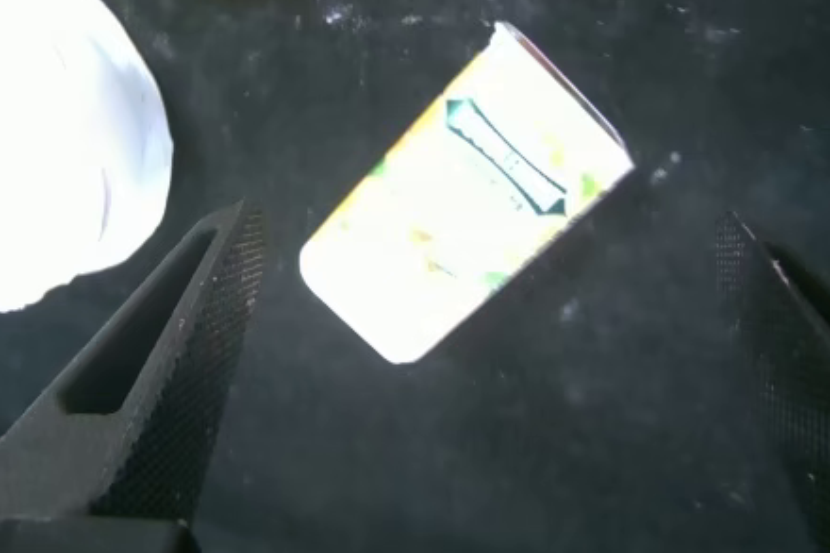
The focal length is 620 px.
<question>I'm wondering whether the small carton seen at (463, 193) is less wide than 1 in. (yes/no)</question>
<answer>No</answer>
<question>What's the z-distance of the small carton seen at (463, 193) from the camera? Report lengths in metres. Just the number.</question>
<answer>0.141</answer>
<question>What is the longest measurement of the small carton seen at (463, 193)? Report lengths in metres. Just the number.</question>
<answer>0.082</answer>
